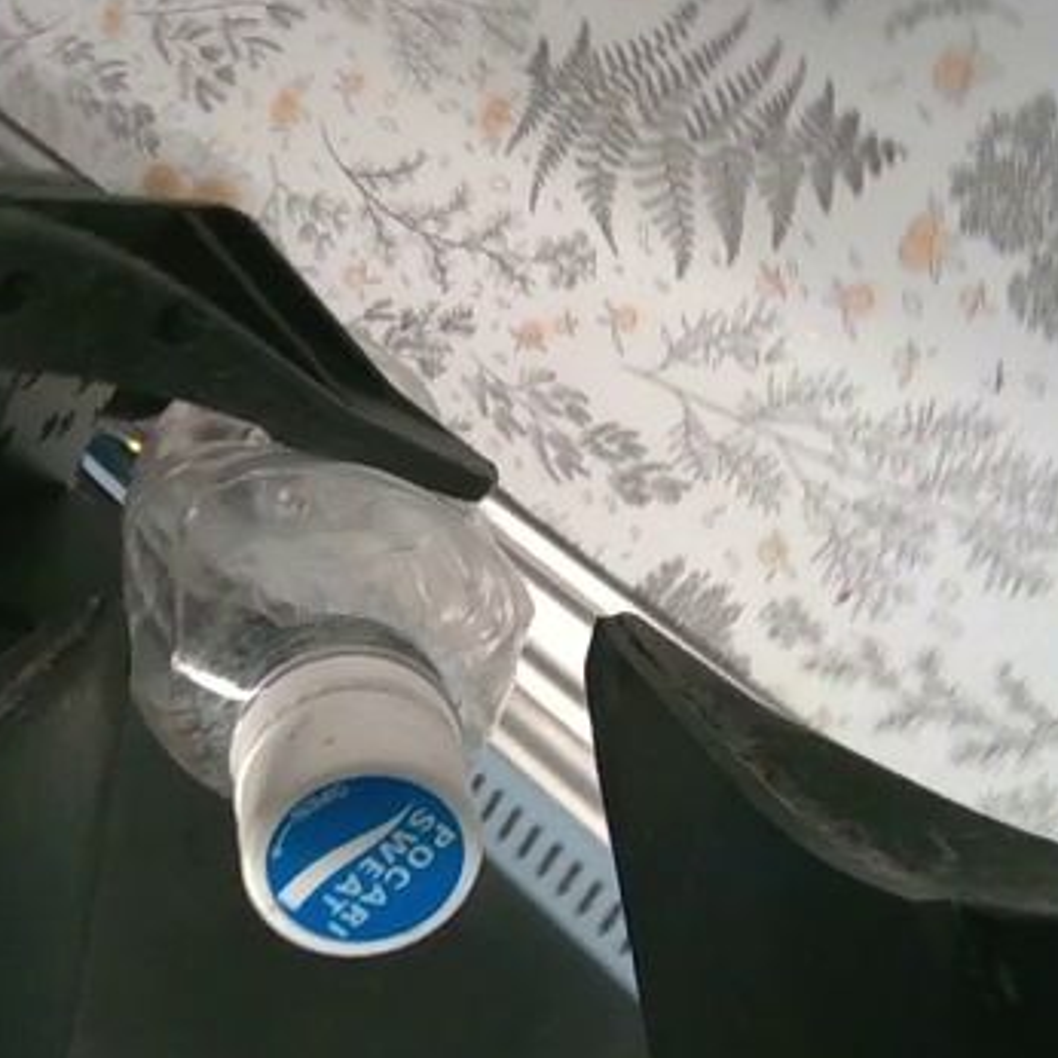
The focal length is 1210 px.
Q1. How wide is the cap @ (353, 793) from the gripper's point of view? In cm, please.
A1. 2.8 cm.

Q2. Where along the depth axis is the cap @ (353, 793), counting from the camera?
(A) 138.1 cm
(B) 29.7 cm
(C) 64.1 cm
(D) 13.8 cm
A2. D

